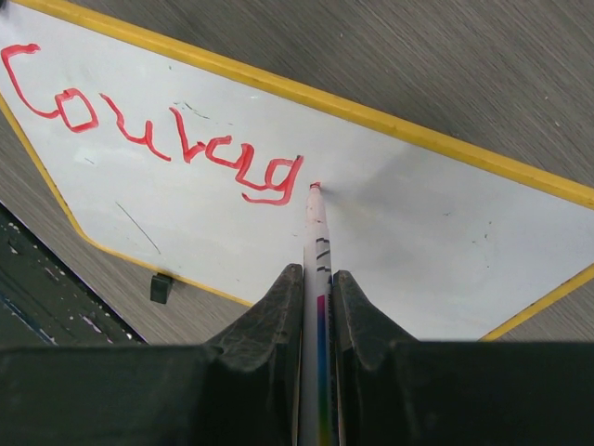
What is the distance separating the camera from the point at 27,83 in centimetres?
20.0

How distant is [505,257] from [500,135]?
0.533 ft

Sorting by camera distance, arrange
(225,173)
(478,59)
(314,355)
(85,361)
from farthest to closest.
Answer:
(478,59) → (225,173) → (314,355) → (85,361)

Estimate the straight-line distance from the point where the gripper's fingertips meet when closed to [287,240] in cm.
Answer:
8.1

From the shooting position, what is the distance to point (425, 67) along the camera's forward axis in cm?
30.2

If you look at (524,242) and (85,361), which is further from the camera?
(524,242)

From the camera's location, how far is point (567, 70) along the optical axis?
285mm

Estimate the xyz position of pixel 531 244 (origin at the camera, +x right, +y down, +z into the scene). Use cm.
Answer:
(10.0, 0.9, 16.3)

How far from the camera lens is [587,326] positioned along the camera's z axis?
306mm

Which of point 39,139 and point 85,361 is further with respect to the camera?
point 39,139

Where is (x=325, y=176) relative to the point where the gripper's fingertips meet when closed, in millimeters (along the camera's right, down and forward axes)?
(5, -41, 28)

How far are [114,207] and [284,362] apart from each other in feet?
0.737

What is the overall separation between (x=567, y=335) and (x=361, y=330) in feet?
1.025

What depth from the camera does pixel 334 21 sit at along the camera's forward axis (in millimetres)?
308

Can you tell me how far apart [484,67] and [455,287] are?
187 mm

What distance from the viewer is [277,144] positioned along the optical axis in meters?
0.173

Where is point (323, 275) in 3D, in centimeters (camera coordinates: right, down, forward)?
(0.9, 1.7, 13.2)

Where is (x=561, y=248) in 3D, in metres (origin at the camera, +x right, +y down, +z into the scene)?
(0.110, 0.011, 0.157)

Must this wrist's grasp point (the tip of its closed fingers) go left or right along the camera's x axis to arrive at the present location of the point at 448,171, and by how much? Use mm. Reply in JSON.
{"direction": "right", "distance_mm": 51}

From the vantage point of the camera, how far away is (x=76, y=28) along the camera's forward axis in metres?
0.163

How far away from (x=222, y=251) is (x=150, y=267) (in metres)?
0.089

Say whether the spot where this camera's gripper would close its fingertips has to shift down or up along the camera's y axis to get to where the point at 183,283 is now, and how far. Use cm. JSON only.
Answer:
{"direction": "down", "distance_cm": 3.2}

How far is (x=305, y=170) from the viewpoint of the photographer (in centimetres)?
17.9

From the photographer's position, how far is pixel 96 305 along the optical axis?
1.212 feet

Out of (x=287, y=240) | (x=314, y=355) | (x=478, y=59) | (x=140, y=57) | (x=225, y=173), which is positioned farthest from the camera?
(x=478, y=59)

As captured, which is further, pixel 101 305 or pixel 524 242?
pixel 101 305

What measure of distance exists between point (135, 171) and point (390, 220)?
5.53 inches
